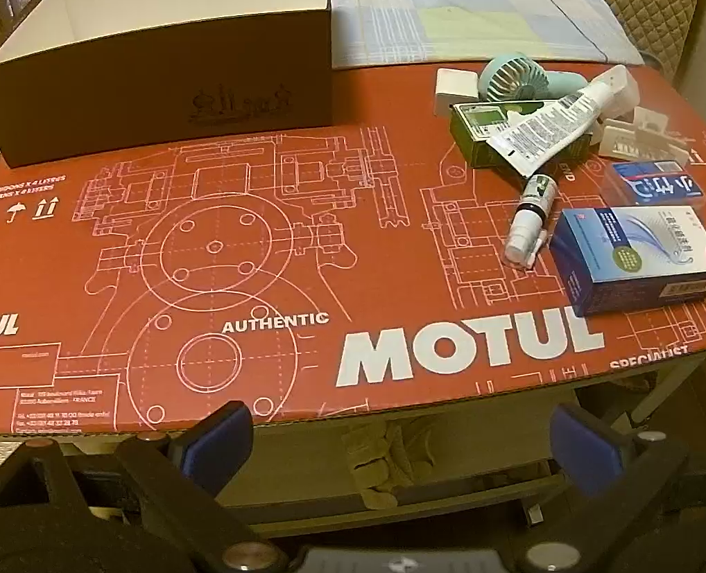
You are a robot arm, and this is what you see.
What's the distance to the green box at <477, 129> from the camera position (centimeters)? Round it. 39 centimeters.
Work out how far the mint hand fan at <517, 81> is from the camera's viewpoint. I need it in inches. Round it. 16 inches.
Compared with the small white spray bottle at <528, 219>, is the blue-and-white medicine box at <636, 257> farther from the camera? No.
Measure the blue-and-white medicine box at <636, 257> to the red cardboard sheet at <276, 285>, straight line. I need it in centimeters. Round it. 23 centimeters.
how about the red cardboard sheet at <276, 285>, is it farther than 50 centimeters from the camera No.
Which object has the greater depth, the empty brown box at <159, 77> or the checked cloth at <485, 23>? The checked cloth.
